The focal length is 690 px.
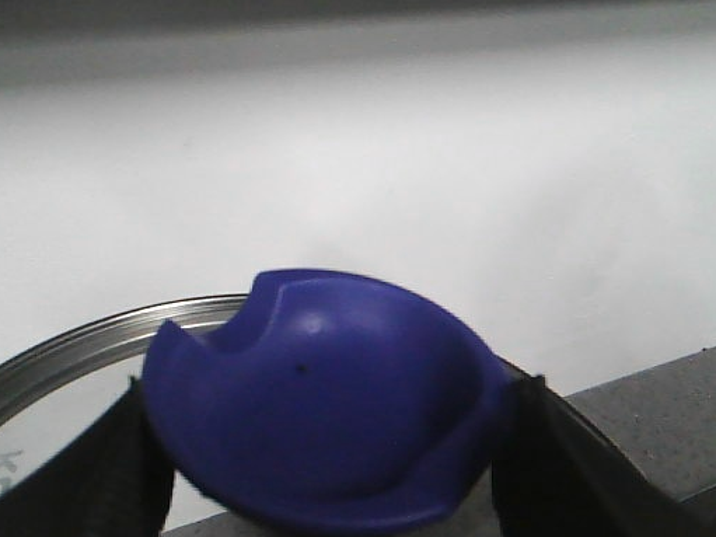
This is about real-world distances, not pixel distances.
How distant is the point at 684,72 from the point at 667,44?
0.026m

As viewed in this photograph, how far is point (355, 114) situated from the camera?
1.047 feet

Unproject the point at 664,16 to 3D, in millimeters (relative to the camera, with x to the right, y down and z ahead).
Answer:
(168, -138, 378)

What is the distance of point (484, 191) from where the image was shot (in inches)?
14.92

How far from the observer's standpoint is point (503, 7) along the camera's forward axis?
1.077ft

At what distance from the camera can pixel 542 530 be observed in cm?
9.7

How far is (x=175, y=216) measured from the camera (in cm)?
30.3

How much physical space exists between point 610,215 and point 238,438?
1.239 ft

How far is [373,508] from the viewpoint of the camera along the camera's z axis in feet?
0.291

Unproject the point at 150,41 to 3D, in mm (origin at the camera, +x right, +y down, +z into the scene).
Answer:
(-80, -88, 263)

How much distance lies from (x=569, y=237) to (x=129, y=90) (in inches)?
10.91

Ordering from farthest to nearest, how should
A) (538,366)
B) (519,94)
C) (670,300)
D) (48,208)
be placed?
(670,300) → (538,366) → (519,94) → (48,208)

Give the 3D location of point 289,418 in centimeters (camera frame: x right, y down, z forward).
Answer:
(-1.1, 2.4, 11.3)

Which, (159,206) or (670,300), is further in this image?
(670,300)

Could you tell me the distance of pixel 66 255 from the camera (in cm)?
28.9

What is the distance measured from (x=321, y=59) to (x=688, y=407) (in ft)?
1.240

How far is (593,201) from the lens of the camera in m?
0.423

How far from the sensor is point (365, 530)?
0.279 feet

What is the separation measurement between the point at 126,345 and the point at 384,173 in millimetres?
186

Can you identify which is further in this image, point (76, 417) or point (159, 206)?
point (76, 417)

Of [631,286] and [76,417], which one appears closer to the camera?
[76,417]

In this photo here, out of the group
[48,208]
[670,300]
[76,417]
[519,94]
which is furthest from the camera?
[670,300]

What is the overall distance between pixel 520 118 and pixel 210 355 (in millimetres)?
288
